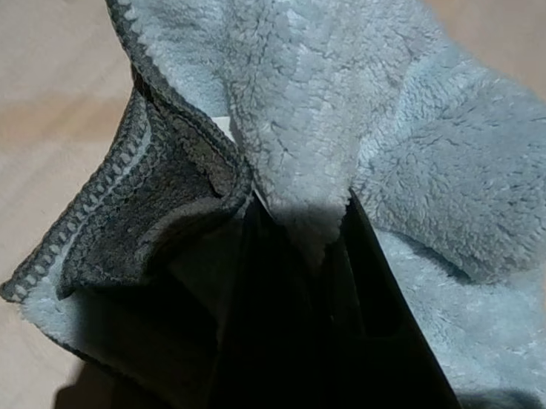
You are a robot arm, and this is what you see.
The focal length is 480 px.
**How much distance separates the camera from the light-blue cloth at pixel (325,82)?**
Roughly 107 mm.

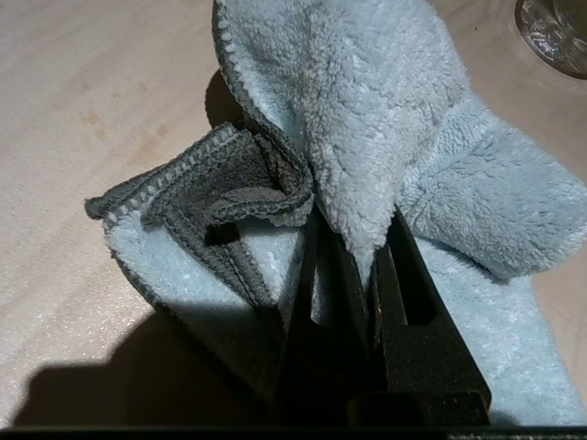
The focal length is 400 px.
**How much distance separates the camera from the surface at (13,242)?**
Roughly 110 mm.

